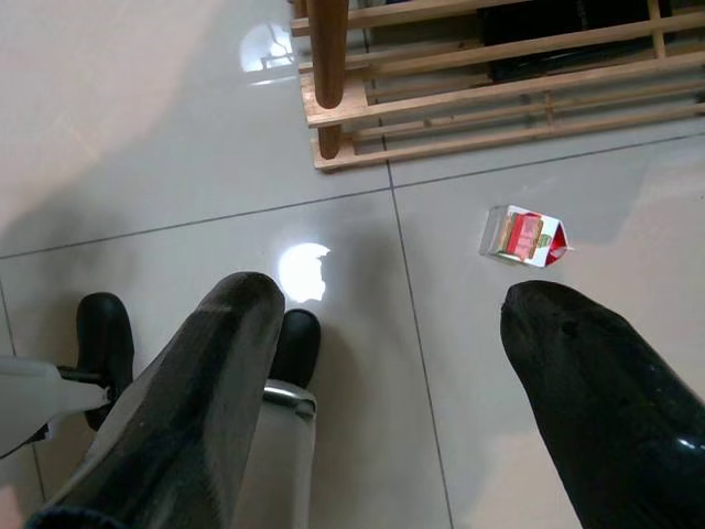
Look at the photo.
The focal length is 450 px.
Checking: how far is the wooden rack located at [442, 105] from my camera right now (cm)? Use a full sentence.
Answer: The camera sees the wooden rack located at [442, 105] at a depth of 37.7 centimetres.
Camera-to-surface at [337, 195] range (cm)? Use a full sentence.
Answer: Judging by eye, the surface at [337, 195] is 64.0 centimetres from the camera.
need distance the surface at [600, 229] to the wooden rack located at [442, 105]
(Unit: cm) Use a full sentence.
Answer: The wooden rack located at [442, 105] lies at a distance from the surface at [600, 229] of about 40.4 centimetres.
How far away does the surface at [228, 79] sit from the point where this was shot (cm)? Use a full sentence.
Answer: The estimated depth of the surface at [228, 79] from the camera is 63.1 centimetres.
What is the depth value of the surface at [681, 153] (cm)? Use a full sentence.
Answer: The camera depth at the surface at [681, 153] is 64.5 centimetres.
For this image, determine the depth of the surface at [510, 174]. (Unit: cm) Use a full sentence.
Answer: From where the picture was taken, the surface at [510, 174] is about 64.2 centimetres away.
Estimate how far from the lens the surface at [600, 229] is. (Unit: cm) Use a full sentence.
Answer: Judging by eye, the surface at [600, 229] is 64.4 centimetres from the camera.
Estimate how far from the lens the surface at [151, 323] is. (Unit: cm) Use a full sentence.
Answer: The surface at [151, 323] appears at a camera distance of 64.0 centimetres.
